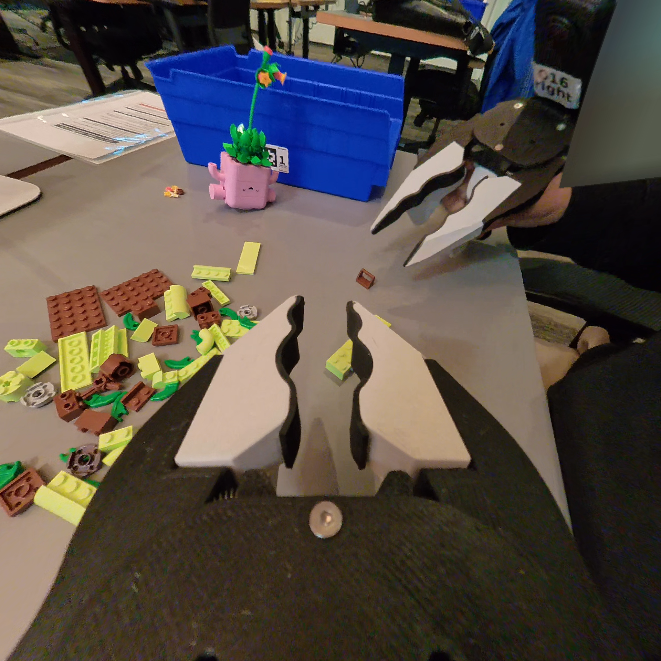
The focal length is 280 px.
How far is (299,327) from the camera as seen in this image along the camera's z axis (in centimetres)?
11.1

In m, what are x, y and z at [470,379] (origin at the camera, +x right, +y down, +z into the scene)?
(0.109, 0.038, 0.215)

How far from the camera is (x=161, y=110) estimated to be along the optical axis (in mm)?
513

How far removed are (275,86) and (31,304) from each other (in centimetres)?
47.9

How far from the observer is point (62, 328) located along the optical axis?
202mm

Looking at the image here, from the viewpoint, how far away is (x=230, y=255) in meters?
0.278

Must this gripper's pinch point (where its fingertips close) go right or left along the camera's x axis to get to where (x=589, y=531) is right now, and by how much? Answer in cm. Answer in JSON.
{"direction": "right", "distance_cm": 13.9}

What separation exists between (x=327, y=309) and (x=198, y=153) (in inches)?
12.25

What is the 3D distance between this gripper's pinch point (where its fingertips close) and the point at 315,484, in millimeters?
104

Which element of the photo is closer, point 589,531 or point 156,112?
point 589,531

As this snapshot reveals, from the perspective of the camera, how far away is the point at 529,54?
1.358 meters

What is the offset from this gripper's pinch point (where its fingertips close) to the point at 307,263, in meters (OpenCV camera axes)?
(-0.023, -0.053, 0.130)

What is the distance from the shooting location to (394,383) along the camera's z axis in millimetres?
84

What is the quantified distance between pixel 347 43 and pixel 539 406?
6.205 ft

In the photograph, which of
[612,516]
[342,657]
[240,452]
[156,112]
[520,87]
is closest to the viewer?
[342,657]

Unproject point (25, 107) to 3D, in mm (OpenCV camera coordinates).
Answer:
(-2377, -1741, 2162)

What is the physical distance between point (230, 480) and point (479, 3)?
8.458 feet

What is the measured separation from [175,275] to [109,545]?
24.3 centimetres

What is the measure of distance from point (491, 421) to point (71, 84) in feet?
13.934

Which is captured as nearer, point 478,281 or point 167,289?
point 167,289

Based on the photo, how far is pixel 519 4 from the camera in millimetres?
1368

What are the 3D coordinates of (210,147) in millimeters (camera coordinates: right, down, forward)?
(-158, -241, 366)

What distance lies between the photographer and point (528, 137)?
21.7 cm

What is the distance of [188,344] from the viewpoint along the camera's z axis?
209 mm

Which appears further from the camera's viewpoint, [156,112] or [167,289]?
[156,112]

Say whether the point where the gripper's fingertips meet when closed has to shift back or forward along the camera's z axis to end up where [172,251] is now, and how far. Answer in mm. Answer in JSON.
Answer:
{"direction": "forward", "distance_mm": 119}

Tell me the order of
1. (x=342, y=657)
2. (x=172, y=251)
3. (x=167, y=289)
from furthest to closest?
(x=172, y=251), (x=167, y=289), (x=342, y=657)
